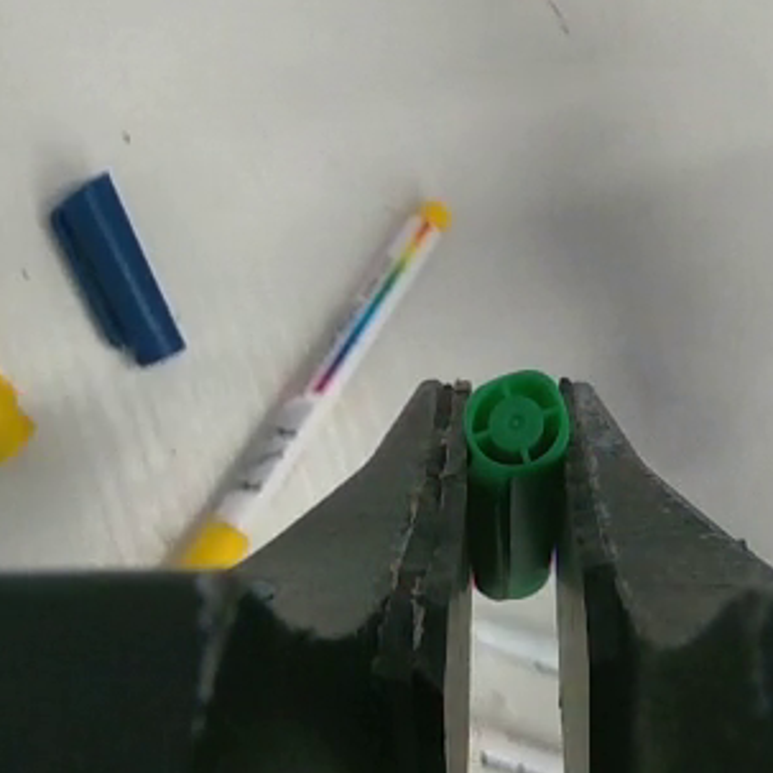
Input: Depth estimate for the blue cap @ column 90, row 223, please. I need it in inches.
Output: Around 8.2 inches.
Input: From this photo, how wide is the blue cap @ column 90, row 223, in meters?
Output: The blue cap @ column 90, row 223: about 0.016 meters.
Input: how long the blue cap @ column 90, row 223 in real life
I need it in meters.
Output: 0.040 meters.
